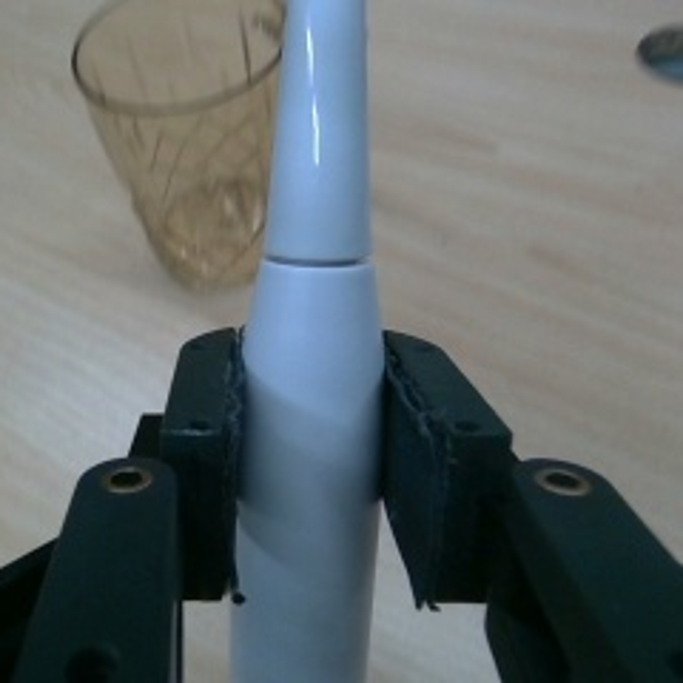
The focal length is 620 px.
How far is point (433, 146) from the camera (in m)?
0.305
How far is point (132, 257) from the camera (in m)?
0.295
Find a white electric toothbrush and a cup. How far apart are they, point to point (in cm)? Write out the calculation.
White electric toothbrush: at (314, 334), depth: about 8.7 cm
Cup: at (175, 58), depth: about 25.0 cm
Offset in the image plane: about 12.1 cm
Depth offset = 25.0 - 8.7 = 16.3 cm
Straight-line distance = sqrt(offset in the image plane^2 + depth offset^2) = sqrt(12.1^2 + 16.3^2) = 20.3 cm
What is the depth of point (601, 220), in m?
0.269
